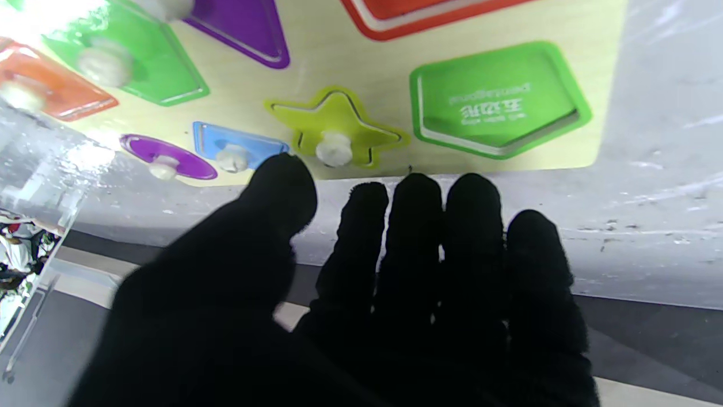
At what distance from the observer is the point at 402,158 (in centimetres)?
12.6

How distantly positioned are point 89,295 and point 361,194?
789 millimetres

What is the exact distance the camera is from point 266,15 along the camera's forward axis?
0.248 ft

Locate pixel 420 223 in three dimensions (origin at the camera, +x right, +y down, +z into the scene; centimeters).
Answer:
(2.1, 0.7, 11.2)

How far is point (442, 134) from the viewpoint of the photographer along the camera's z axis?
0.11 meters

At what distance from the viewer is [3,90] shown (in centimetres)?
12.3

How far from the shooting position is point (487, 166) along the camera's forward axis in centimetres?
11.9

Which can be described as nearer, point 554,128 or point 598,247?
point 554,128

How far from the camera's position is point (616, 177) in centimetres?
12.0

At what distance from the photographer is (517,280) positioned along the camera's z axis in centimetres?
10.2

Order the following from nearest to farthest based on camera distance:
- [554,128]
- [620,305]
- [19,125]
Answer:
[554,128], [19,125], [620,305]

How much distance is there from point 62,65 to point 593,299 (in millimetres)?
446

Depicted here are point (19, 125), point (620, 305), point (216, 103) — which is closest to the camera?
point (216, 103)

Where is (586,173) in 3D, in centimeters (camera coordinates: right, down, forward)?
(8.9, -1.2, 12.2)

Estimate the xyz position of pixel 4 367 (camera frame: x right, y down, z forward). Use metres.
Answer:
(-0.721, 0.331, 0.628)

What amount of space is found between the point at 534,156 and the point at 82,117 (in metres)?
0.20

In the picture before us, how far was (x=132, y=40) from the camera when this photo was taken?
9.2 cm

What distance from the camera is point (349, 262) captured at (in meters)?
0.12

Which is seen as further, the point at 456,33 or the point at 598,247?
the point at 598,247

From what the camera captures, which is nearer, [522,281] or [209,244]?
[209,244]

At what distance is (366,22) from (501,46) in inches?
1.25

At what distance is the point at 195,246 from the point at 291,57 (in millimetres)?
56
